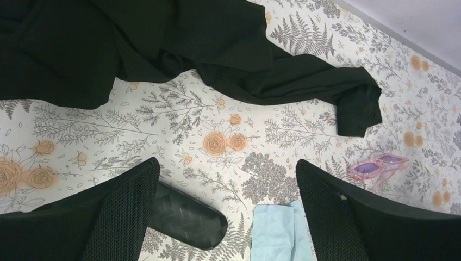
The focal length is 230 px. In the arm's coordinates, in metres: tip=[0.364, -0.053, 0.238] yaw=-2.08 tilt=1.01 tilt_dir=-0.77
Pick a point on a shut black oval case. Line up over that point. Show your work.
Shut black oval case: pixel (185, 217)
Spot straight below the gripper: (174, 157)
Error right in the image ≈ 0.011 m
Error up in the image ≈ -0.084 m
Image right, in the arm's axes = (cos(yaw), sin(yaw)) = (cos(-2.08), sin(-2.08)) = (-0.487, -0.873)
Image up, in the arm's axes = (-sin(yaw), cos(yaw)) = (0.873, -0.487)
Move = error right × image right + error up × image up = 0.011 × (-0.487, -0.873) + (-0.084) × (0.873, -0.487) = (-0.079, 0.031) m
Goal = tip + move = (0.364, -0.053) + (-0.079, 0.031) = (0.285, -0.022) m
Distance to move = √((-0.079)² + 0.031²) = 0.085 m
Lined up before the move (within 0.02 m)? 0.085 ≥ 0.02, so no
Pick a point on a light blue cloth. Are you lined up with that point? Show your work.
Light blue cloth: pixel (277, 231)
Spot straight below the gripper: (174, 157)
Error right in the image ≈ 0.185 m
Error up in the image ≈ -0.134 m
Image right, in the arm's axes = (cos(yaw), sin(yaw)) = (cos(-2.08), sin(-2.08)) = (-0.487, -0.873)
Image up, in the arm's axes = (-sin(yaw), cos(yaw)) = (0.873, -0.487)
Move = error right × image right + error up × image up = 0.185 × (-0.487, -0.873) + (-0.134) × (0.873, -0.487) = (-0.207, -0.096) m
Goal = tip + move = (0.364, -0.053) + (-0.207, -0.096) = (0.157, -0.149) m
Distance to move = √((-0.207)² + (-0.096)²) = 0.228 m
Lined up (within 0.02 m)? 0.228 ≥ 0.02, so no
